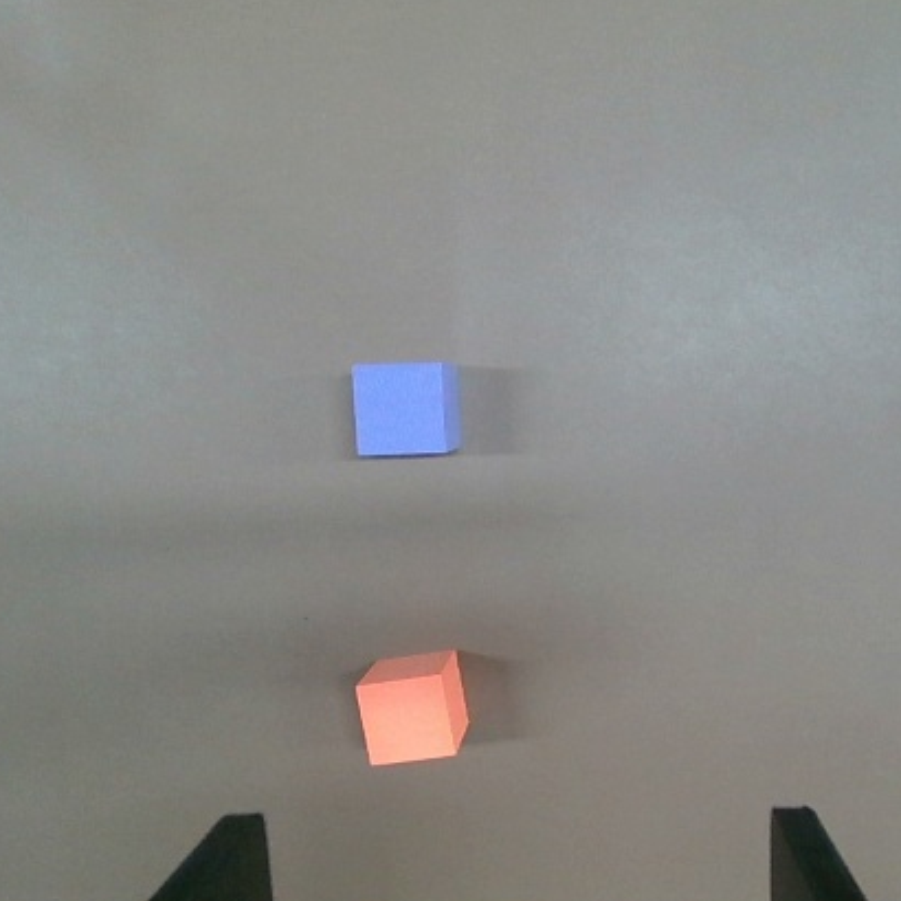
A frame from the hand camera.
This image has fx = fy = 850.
[INFO] the blue block seen at (407, 401) width estimate: 68 millimetres
[INFO] straight-line distance the orange block seen at (407, 697) to the blue block seen at (407, 401): 205 millimetres
[INFO] estimated depth of the orange block seen at (407, 697): 594 millimetres
